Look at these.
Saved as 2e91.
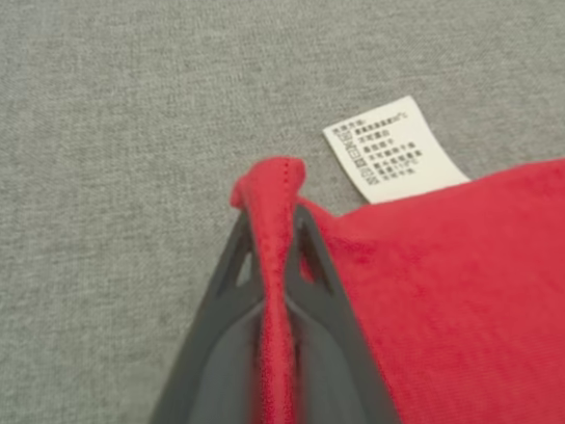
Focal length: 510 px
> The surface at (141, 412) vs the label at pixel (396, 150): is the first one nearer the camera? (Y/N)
Y.
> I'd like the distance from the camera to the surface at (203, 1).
6.9 inches.
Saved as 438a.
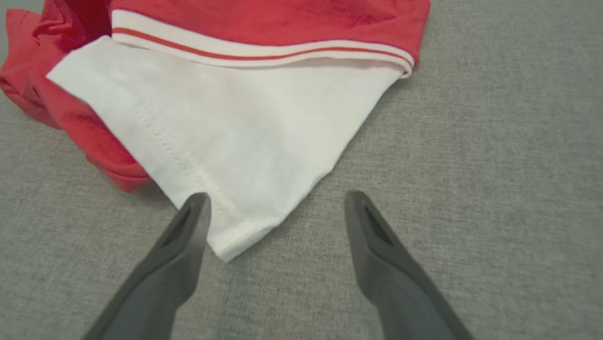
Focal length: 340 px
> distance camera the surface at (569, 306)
4.4 inches.
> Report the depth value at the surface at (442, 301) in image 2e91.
4.1 inches.
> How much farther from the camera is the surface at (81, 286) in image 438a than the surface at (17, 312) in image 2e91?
0.9 inches.
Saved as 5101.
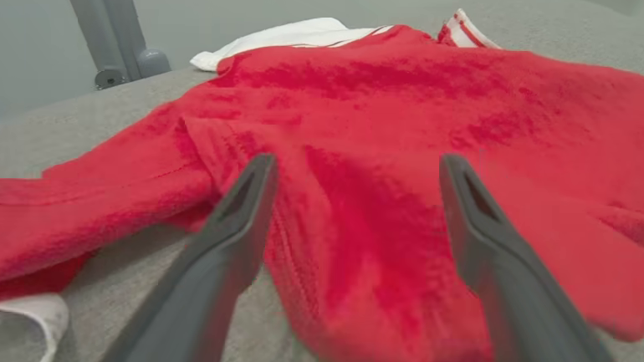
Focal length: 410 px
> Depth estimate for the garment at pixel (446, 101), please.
8.6 inches.
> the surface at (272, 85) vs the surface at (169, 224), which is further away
The surface at (272, 85).
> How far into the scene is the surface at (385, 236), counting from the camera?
6.2 inches.
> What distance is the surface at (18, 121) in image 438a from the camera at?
8.1 inches.
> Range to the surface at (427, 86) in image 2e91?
5.7 inches.
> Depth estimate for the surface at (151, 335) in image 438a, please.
2.6 inches.
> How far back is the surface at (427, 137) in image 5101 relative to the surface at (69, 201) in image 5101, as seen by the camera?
1.6 inches.
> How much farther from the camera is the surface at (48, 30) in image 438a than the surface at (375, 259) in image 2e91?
2.3 inches.
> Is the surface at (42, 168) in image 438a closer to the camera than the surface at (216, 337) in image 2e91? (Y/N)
N.
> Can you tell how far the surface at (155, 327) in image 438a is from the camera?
2.6 inches.
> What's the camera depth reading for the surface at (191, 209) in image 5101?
7.2 inches.
